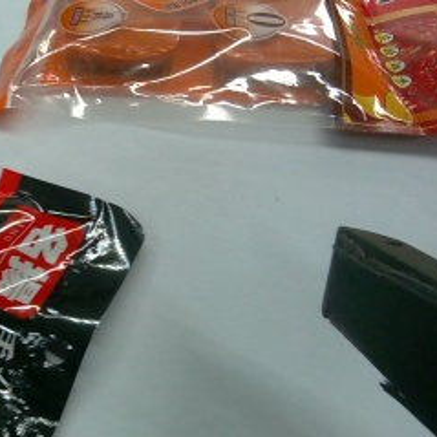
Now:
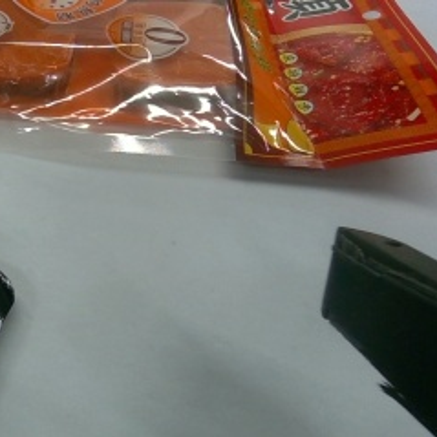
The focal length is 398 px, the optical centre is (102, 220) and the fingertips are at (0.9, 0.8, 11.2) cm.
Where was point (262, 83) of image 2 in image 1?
[359, 60]
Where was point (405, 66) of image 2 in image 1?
out of view
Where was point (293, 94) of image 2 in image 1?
[390, 70]
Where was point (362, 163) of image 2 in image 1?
out of view
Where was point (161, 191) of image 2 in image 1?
[265, 155]
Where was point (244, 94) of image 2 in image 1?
[342, 70]
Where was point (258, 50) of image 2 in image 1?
[354, 30]
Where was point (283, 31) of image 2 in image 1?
[378, 13]
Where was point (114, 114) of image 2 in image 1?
[218, 89]
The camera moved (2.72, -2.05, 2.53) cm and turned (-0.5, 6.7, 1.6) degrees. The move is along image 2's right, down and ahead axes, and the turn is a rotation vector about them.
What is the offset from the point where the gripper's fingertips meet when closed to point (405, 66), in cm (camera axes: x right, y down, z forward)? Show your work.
Same point in image 1: out of view, so can't triangulate
Depth ≈ 17.0 cm
Right of the camera ≈ 13.1 cm
Down from the camera ≈ -6.6 cm
From the fingertips = (right, down, depth) - fingertips = (13.1, -6.6, 17.0) - (0.9, 0.8, 11.2) = (12.2, -7.4, 5.8) cm
Between the fingers? no
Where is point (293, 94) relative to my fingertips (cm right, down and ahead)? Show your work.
Same point in image 1: (390, 70)
Lens distortion: small, but the point shifts too little to triangulate reliably
Depth ≈ 17.9 cm
Right of the camera = (x - centre x) * depth / focal length = (293 - 102) * 17.9 / 398 = 8.6 cm
Down from the camera = (y - centre y) * depth / focal length = (94 - 220) * 17.9 / 398 = -5.7 cm
From the fingertips = (right, down, depth) - fingertips = (8.6, -5.7, 17.9) - (0.9, 0.8, 11.2) = (7.7, -6.5, 6.7) cm
Between the fingers? no
